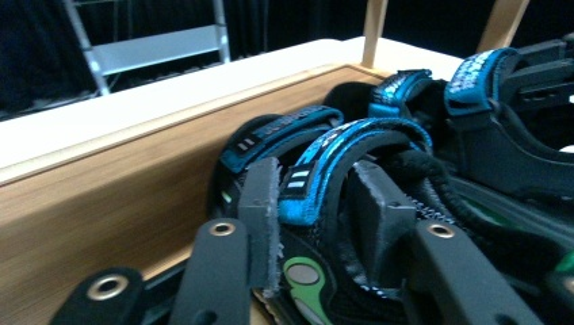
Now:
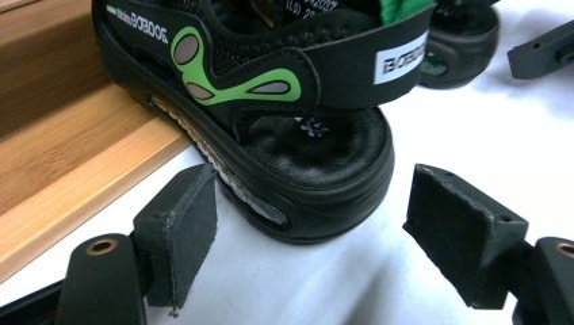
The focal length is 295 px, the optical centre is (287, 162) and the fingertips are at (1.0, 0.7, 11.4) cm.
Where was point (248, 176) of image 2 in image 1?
out of view
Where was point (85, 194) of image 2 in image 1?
out of view
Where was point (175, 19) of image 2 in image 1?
[295, 244]
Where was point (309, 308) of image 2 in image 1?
out of view
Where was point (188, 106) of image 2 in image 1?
[290, 313]
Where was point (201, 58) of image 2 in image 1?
[318, 290]
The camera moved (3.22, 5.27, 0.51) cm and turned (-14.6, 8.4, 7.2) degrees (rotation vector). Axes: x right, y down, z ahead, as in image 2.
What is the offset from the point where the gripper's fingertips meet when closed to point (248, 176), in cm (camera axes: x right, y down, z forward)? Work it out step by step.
In image 1: out of view, so can't triangulate
Depth ≈ 11.2 cm
Right of the camera = (x − centre x) × depth ÷ focal length = (248 − 287) × 11.2 ÷ 295 = -1.5 cm
Down from the camera = (y − centre y) × depth ÷ focal length = (176 − 162) × 11.2 ÷ 295 = 0.5 cm
From the fingertips = (right, down, depth) − fingertips = (-1.5, 0.5, 11.2) − (1.0, 0.7, 11.4) = (-2.5, -0.2, -0.2) cm
Between the fingers? maybe
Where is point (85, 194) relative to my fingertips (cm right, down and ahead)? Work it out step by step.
In image 1: out of view, so can't triangulate
Depth ≈ 12.3 cm
Right of the camera = (x − centre x) × depth ÷ focal length = (85 − 287) × 12.3 ÷ 295 = -8.4 cm
Down from the camera = (y − centre y) × depth ÷ focal length = (194 − 162) × 12.3 ÷ 295 = 1.3 cm
From the fingertips = (right, down, depth) − fingertips = (-8.4, 1.3, 12.3) − (1.0, 0.7, 11.4) = (-9.4, 0.6, 0.9) cm
Between the fingers? no
